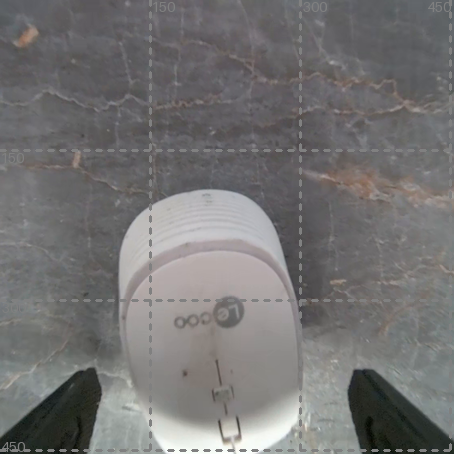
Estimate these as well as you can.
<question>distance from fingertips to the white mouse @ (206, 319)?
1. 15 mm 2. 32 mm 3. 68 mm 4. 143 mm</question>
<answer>2</answer>
